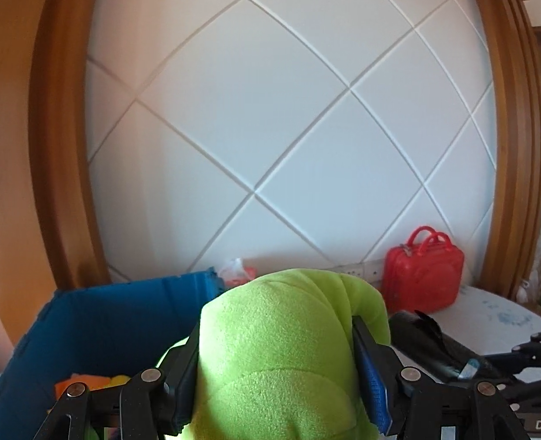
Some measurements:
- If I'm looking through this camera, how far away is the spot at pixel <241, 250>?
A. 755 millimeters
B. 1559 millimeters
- A
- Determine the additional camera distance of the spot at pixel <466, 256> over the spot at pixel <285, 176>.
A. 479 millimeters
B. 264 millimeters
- B
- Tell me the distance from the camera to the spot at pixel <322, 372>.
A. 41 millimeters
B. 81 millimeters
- B
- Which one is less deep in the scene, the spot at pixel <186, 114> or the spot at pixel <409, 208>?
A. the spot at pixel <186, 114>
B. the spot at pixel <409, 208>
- A
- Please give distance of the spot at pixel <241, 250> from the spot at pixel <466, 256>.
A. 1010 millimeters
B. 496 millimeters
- A
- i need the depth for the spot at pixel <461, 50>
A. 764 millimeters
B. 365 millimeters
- A
